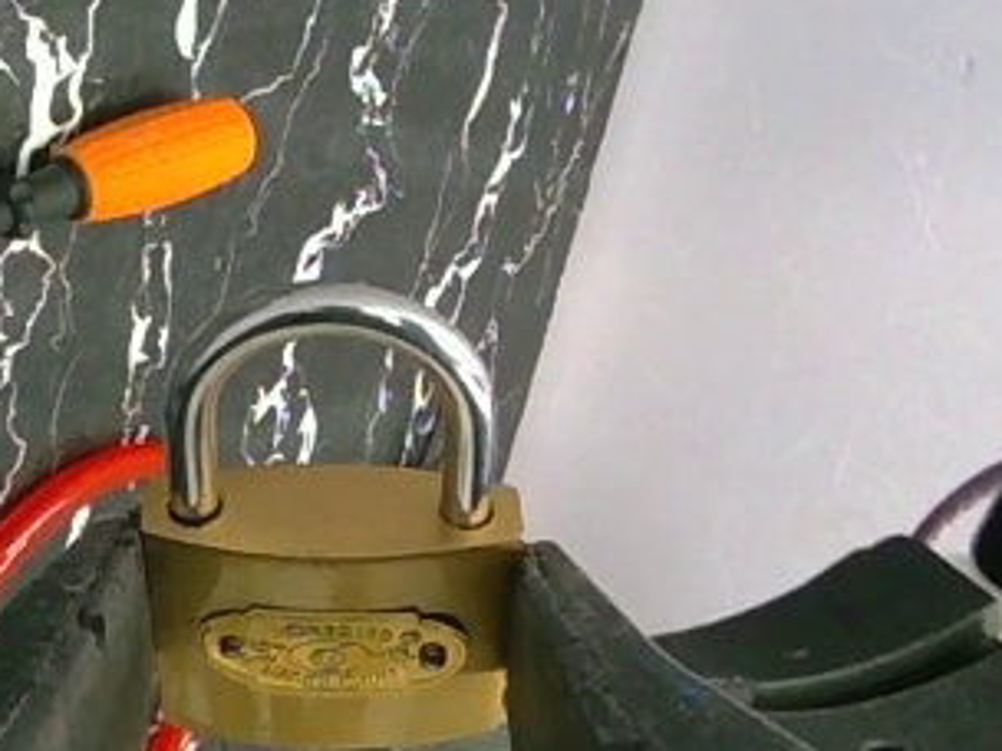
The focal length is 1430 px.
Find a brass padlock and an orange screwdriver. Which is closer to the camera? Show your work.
Brass padlock: pixel (331, 571), depth ≈ 12.8 cm
Orange screwdriver: pixel (166, 153), depth ≈ 38.9 cm
Compare the depths: 12.8 < 38.9
Closer to the camera: brass padlock
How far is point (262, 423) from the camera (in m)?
0.53
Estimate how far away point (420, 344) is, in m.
0.12
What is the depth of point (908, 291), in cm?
67.4
